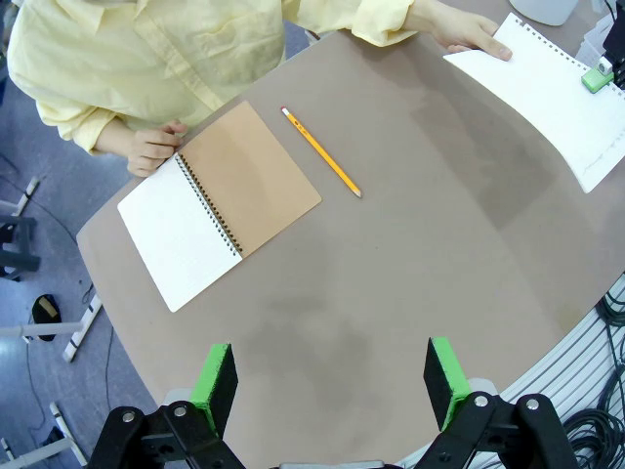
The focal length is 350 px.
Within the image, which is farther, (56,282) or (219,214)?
(56,282)

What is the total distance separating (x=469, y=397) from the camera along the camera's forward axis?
0.316 ft

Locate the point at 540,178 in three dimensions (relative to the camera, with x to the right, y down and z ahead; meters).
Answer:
(0.338, -0.090, 0.440)

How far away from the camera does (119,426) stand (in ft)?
0.274

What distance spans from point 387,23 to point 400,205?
0.842ft

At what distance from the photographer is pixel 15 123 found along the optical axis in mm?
1789

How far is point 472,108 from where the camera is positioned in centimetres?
46.8

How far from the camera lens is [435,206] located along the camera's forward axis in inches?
18.19

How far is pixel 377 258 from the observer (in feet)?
1.533

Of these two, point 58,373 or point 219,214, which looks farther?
point 58,373

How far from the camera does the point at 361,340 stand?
45.8 centimetres

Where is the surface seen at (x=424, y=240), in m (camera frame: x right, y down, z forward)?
(0.152, 0.002, 0.460)

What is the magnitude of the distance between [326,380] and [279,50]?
543 mm

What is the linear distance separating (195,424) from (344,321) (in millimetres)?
388

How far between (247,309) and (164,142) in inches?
11.19

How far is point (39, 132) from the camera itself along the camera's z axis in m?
1.715

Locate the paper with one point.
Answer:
[562, 97]

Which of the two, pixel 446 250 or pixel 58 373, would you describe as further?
pixel 58 373
